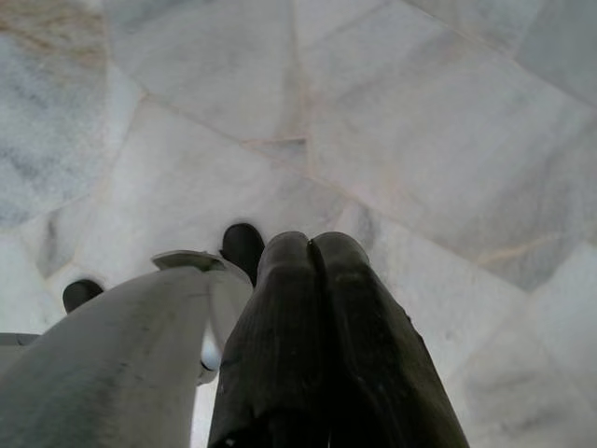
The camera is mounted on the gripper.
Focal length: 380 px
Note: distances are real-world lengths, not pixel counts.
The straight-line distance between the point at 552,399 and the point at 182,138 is 79.7 centimeters.
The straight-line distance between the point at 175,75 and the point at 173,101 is 4.3 centimeters.
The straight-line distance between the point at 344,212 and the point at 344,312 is 58.7 centimeters.
